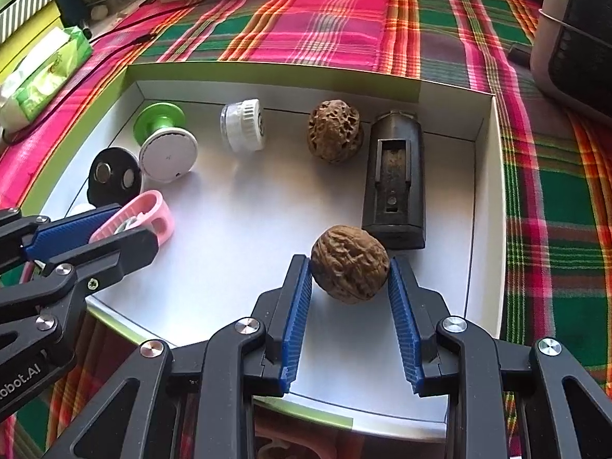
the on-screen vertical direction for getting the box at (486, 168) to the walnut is down
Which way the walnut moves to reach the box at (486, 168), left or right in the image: right.
